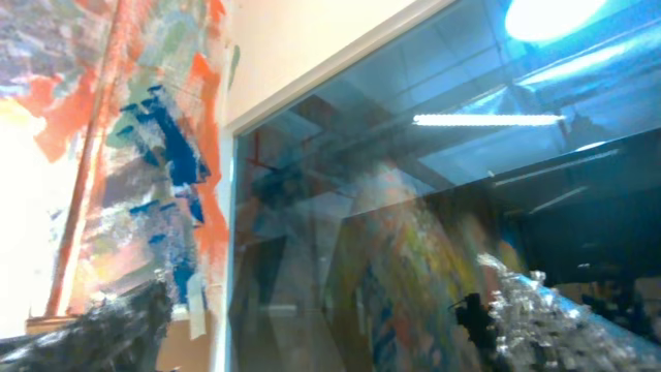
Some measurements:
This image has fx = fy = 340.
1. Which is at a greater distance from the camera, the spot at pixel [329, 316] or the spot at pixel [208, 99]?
spot at pixel [208, 99]
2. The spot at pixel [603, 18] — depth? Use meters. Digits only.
0.743
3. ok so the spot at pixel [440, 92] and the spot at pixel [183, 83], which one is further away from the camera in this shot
spot at pixel [183, 83]
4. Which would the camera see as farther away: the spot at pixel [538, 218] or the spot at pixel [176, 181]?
spot at pixel [176, 181]
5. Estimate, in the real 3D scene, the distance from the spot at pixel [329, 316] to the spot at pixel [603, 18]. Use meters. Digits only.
0.955
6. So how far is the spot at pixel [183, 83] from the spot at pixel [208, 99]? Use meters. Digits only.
0.109
